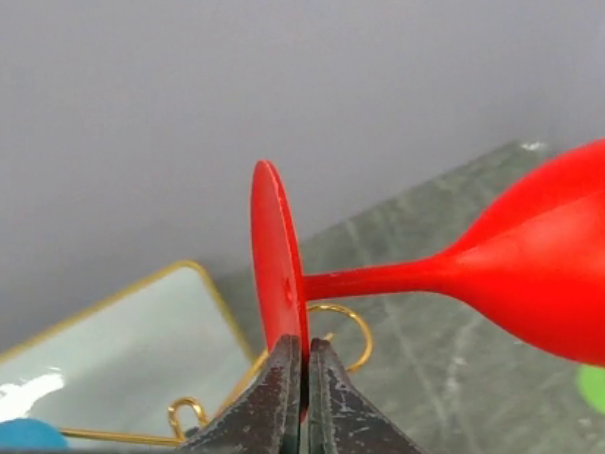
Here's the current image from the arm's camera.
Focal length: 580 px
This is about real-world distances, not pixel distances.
The estimated distance from the spot at (x=574, y=195) to the spot at (x=12, y=41) is 15.9 in.
Measured from the camera, the spot at (x=12, y=41) is 16.7 in away.
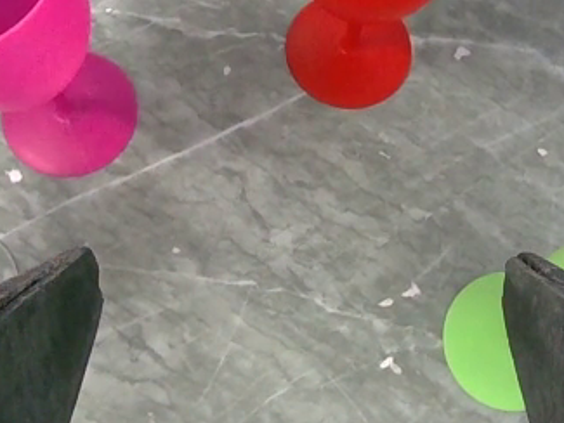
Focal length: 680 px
The estimated distance from the spot at (x=186, y=117) to the spot at (x=408, y=248) is 5.7 in.
Measured from the camera, the spot at (x=408, y=248) is 14.9 in away.
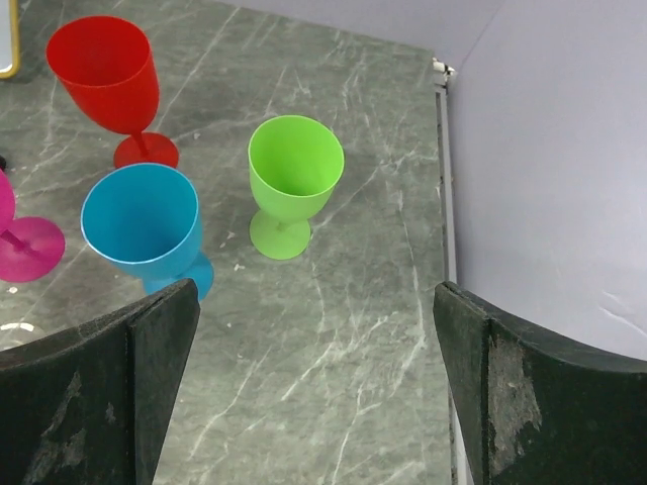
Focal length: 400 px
The estimated distance from the spot at (x=360, y=127) to the spot at (x=121, y=375) is 20.9 in.
Measured from the camera, the spot at (x=401, y=248) is 20.3 in away.
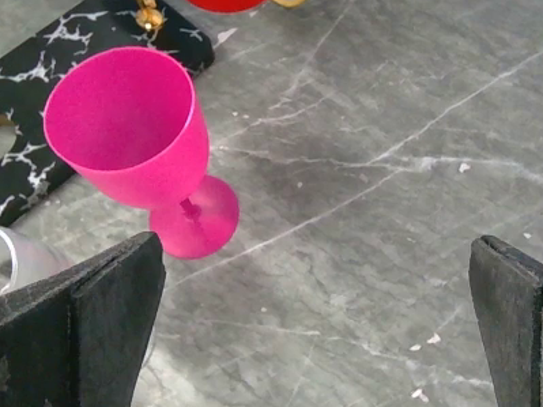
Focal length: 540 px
The estimated distance from the spot at (x=61, y=364) to the spot at (x=71, y=102) is 10.1 in.
Measured from the camera, the spot at (x=97, y=355) is 4.4 in away.
